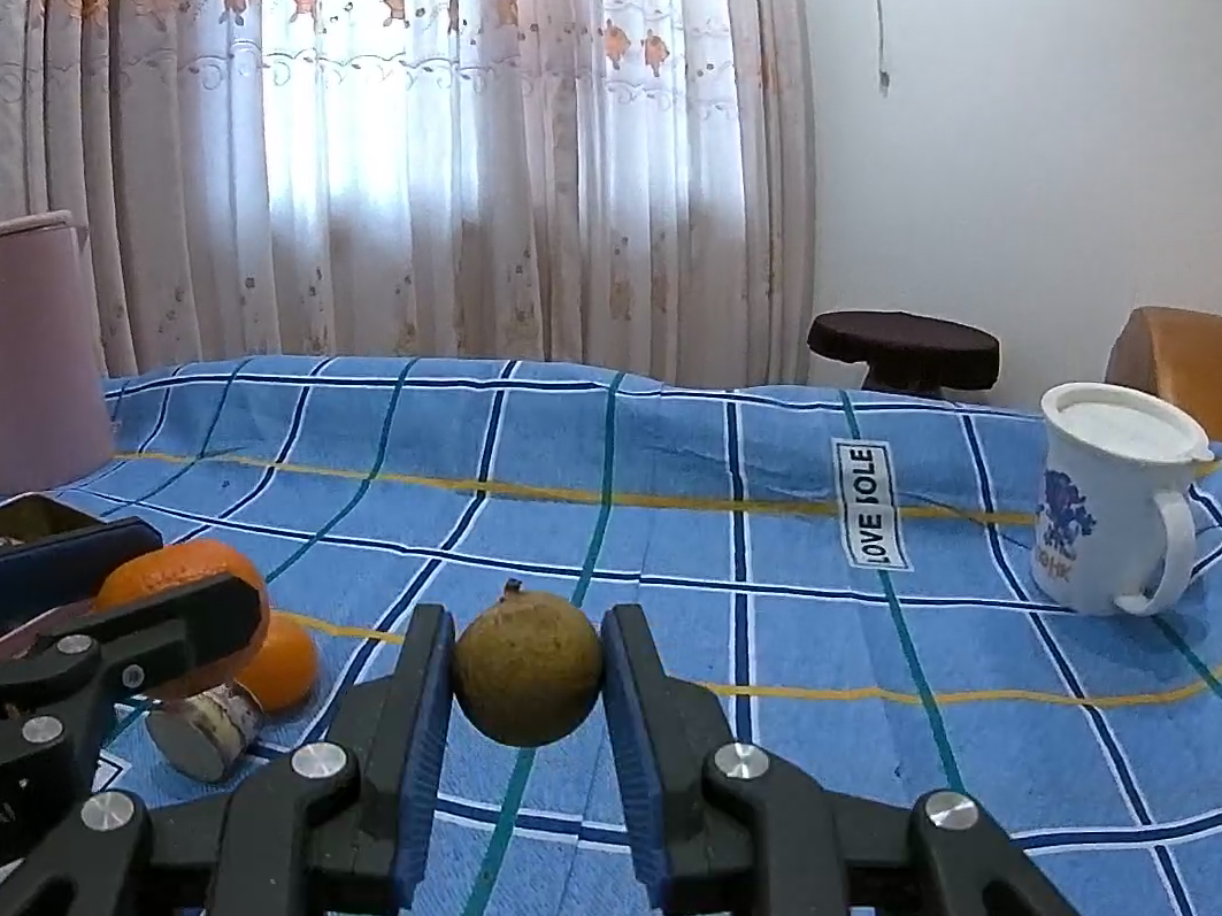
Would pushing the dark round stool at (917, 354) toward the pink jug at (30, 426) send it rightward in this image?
no

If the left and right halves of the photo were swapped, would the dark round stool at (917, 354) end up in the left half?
yes

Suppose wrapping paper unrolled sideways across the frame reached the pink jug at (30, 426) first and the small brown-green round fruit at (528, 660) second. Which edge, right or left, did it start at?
left

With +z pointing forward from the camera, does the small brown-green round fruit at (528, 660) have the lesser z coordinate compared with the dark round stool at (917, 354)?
yes

